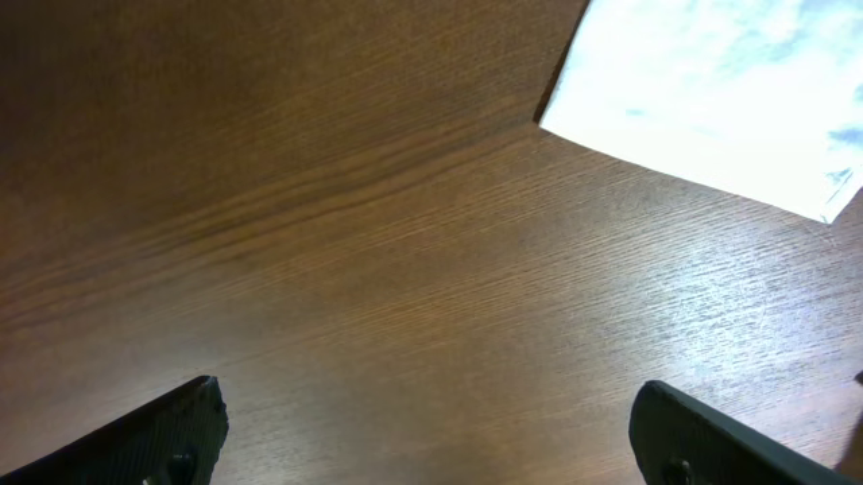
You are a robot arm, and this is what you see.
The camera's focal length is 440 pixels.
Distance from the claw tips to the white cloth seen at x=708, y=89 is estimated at 23.1 centimeters.
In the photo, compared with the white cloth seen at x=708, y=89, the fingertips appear lower.
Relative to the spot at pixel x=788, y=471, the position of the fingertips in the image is higher.
